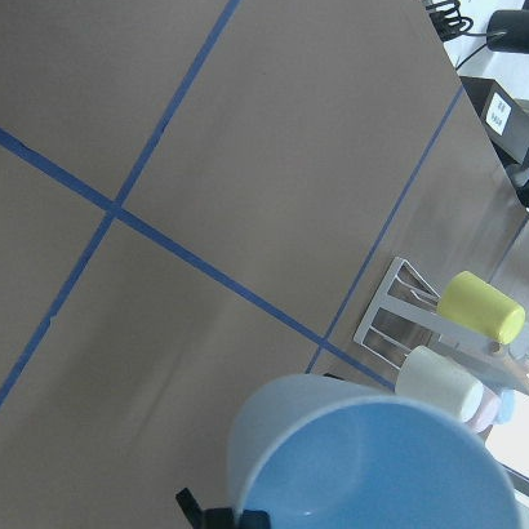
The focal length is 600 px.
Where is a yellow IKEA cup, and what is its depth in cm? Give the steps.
Pixel: (472, 303)
Opposite edges: (473, 329), (493, 288)
Span in the image = √((493 − 473)² + (329 − 288)²) = 46 px
Physical span ≈ 5.9 cm
Depth = focal length × physical span ÷ span in the image = 600 × 5.9 ÷ 46 = 77.0 cm
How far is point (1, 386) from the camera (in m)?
0.474
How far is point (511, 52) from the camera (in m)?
1.028
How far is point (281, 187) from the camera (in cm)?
63.0
